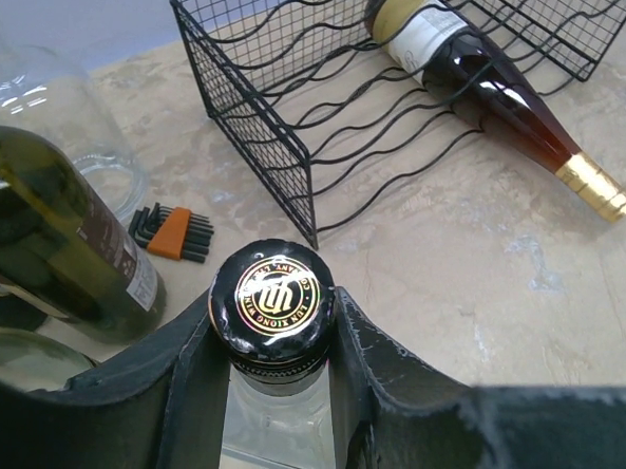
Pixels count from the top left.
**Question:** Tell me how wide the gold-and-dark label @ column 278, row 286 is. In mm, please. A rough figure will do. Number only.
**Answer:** 20

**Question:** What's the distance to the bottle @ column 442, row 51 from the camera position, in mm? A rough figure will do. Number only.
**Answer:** 437

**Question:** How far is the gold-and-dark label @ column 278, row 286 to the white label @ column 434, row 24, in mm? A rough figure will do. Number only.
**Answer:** 413

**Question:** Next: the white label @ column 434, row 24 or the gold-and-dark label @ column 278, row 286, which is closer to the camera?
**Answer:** gold-and-dark label

